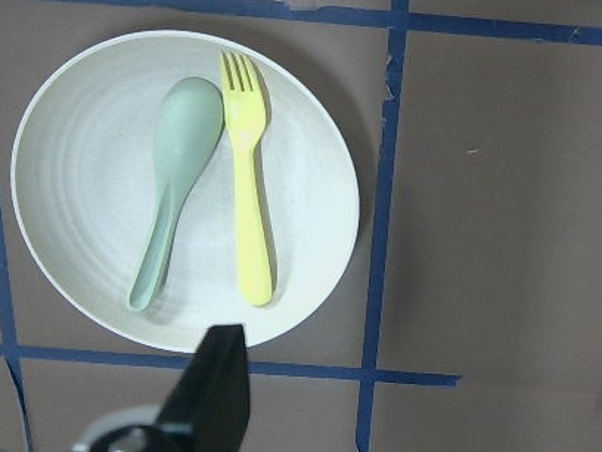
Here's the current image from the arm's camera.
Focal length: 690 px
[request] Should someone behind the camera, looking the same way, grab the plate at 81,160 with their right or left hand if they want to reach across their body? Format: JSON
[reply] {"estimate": "right"}
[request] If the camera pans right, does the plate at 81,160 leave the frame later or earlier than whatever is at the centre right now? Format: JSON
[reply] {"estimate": "earlier"}
